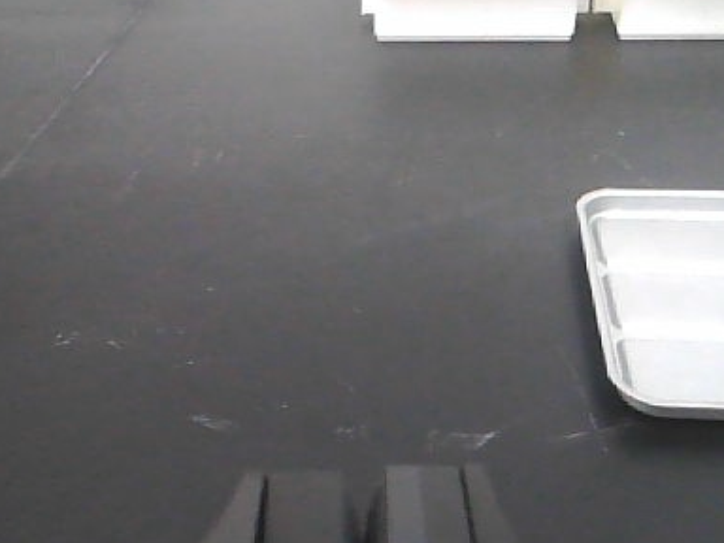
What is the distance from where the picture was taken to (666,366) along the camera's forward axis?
0.34m

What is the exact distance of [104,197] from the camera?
45.6 cm

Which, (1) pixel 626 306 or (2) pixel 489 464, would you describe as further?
(1) pixel 626 306

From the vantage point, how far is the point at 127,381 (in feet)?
1.12

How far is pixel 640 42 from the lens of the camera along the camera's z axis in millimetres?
599

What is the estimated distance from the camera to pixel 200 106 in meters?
0.54

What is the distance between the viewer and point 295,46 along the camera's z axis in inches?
24.37

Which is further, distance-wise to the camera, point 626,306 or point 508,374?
point 626,306

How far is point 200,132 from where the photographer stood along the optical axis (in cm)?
51.3

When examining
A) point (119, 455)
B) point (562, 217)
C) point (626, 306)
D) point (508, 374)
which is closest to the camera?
point (119, 455)

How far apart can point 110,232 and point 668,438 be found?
0.26 metres

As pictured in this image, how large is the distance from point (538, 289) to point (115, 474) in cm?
18.2

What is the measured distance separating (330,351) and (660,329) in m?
0.13

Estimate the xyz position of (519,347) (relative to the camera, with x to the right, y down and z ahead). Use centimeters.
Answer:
(6.0, 2.9, 35.0)

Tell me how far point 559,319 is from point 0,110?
14.12 inches

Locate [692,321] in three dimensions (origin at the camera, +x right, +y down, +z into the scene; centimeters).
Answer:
(12.7, 1.9, 35.7)

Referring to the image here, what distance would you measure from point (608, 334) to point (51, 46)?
452mm

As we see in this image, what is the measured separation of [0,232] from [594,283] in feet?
0.88

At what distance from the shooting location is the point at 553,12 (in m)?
0.59

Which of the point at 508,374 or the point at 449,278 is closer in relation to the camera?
the point at 508,374

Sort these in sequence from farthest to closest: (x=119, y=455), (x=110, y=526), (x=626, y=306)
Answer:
(x=626, y=306)
(x=119, y=455)
(x=110, y=526)

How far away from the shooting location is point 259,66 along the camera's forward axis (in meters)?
0.59

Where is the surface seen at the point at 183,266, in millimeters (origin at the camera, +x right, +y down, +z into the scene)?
(-77, -2, 404)
